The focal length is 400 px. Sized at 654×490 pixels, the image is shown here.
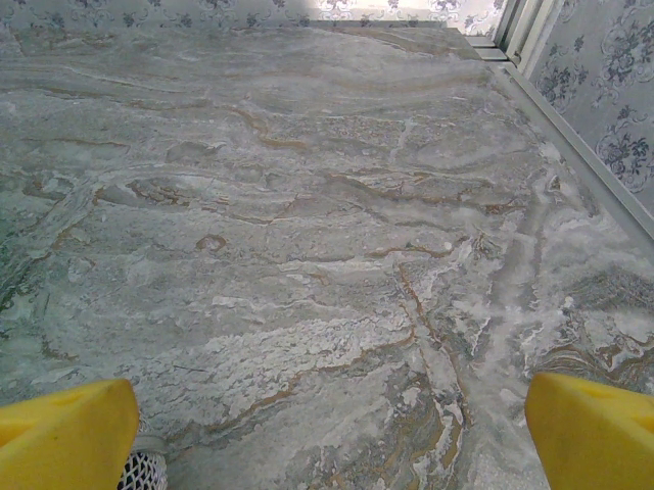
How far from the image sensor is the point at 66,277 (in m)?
0.19

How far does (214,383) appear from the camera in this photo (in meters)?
0.16

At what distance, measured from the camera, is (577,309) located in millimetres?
192

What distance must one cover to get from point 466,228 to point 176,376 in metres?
0.16

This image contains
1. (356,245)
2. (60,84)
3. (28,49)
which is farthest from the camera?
(28,49)

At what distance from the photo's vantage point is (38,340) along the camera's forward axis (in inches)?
6.53

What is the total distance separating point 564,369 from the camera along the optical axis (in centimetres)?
17.2

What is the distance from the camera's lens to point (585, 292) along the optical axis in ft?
0.65

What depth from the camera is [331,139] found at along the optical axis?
0.27m

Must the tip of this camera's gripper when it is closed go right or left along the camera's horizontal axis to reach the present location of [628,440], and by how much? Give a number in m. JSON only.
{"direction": "right", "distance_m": 0.047}

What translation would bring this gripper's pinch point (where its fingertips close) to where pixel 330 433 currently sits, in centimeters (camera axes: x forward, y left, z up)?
(5.6, 0.0, -3.5)

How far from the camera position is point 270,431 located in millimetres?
149

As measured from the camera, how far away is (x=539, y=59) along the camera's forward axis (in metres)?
0.42

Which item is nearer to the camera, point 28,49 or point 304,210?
point 304,210

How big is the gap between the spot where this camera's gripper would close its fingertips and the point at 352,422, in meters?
0.07

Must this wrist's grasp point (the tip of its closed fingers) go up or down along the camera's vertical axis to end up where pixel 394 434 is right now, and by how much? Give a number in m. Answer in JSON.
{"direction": "down", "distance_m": 0.036}

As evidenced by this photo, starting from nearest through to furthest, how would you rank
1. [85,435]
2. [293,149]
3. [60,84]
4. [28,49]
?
[85,435], [293,149], [60,84], [28,49]

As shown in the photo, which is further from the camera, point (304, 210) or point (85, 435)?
point (304, 210)

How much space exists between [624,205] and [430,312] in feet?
0.58

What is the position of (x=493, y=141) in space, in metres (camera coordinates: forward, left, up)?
(0.278, -0.115, 0.073)

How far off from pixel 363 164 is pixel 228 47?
186 millimetres

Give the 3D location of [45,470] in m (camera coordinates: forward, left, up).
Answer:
(0.065, 0.047, -0.037)

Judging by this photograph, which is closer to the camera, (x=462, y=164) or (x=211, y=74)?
(x=462, y=164)

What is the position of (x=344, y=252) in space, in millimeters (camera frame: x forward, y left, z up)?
(206, -8, -4)

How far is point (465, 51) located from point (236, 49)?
20.8 cm

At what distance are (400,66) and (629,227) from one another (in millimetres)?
212

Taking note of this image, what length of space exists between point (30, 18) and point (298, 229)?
358 millimetres
